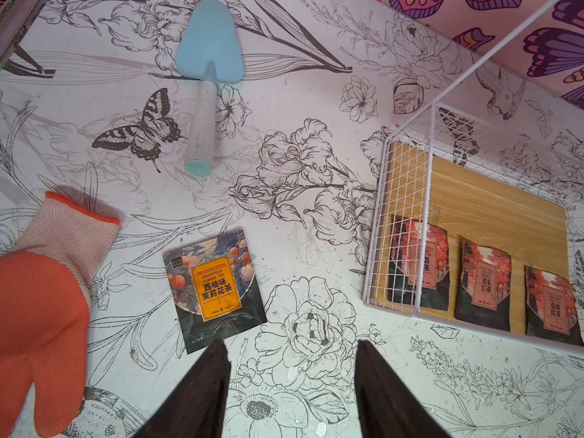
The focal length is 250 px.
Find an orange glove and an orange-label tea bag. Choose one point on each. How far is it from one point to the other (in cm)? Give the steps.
Orange glove: pixel (23, 298), depth ≈ 20.1 cm
Orange-label tea bag: pixel (213, 279), depth ≈ 24.0 cm
Offset across the image ≈ 14.3 cm
Depth offset = 24.0 - 20.1 = 3.9 cm
Total distance = sqrt(offset across the image^2 + depth offset^2) = sqrt(14.3^2 + 3.9^2) = 14.8 cm
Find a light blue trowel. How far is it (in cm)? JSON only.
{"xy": [208, 57], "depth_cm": 27.6}
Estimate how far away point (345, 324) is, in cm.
26.6
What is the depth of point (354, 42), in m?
0.343
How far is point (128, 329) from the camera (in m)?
0.221
